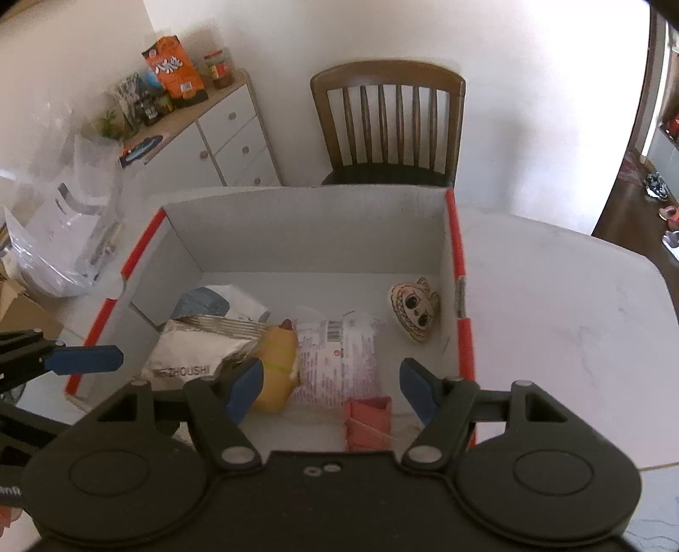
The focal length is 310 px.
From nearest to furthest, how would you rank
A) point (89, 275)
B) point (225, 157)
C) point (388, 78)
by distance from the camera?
point (89, 275) → point (388, 78) → point (225, 157)

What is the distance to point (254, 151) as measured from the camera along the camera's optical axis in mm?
1021

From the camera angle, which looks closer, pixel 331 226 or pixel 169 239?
pixel 331 226

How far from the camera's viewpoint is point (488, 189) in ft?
3.226

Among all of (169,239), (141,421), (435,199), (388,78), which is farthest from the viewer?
(388,78)

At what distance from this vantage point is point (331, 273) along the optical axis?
329mm

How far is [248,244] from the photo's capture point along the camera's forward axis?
31.4 cm

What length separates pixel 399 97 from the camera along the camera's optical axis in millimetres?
813

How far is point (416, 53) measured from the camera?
688 millimetres

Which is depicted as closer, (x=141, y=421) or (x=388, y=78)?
(x=141, y=421)

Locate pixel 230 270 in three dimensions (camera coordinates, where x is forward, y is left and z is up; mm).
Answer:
(356, 119, 24)

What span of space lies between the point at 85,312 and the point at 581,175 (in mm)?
1353

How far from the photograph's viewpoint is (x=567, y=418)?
6.1cm

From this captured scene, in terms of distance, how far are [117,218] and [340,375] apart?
50.3 centimetres

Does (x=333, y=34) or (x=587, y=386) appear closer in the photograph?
(x=587, y=386)

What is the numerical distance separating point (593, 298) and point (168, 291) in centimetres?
45.8

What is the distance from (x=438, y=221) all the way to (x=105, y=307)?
0.953 ft

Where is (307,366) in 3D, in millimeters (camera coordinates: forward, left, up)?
(228, 18, -56)

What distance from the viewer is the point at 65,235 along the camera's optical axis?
395mm

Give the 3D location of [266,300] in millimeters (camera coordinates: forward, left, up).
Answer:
(325, 68, -10)

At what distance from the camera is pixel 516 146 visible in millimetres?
810

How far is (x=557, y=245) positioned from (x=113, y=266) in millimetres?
629

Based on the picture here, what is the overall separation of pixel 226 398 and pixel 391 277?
0.242 m
